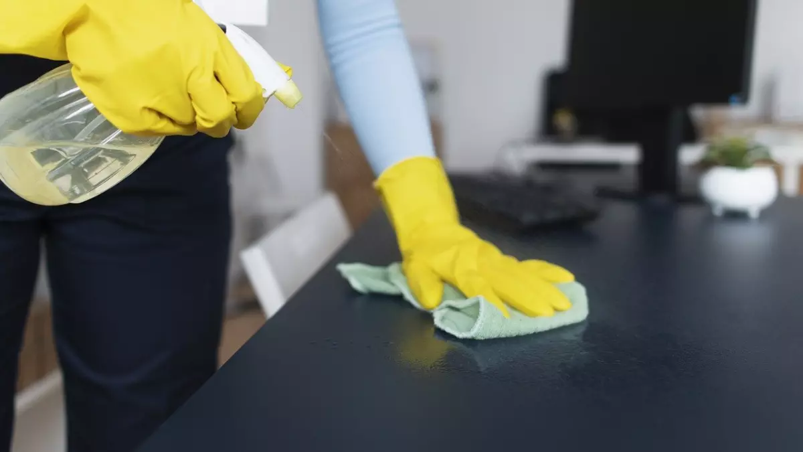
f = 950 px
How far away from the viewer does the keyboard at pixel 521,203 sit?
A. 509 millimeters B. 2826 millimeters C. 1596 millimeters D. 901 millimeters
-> C
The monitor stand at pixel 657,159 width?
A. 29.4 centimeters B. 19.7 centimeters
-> B
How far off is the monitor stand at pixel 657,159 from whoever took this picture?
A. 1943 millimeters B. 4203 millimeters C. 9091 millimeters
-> A
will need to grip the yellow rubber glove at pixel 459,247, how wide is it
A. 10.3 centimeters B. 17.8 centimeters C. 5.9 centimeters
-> A
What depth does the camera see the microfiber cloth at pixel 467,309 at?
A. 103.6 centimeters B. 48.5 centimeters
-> A
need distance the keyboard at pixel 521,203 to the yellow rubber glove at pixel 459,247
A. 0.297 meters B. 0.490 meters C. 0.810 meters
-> B
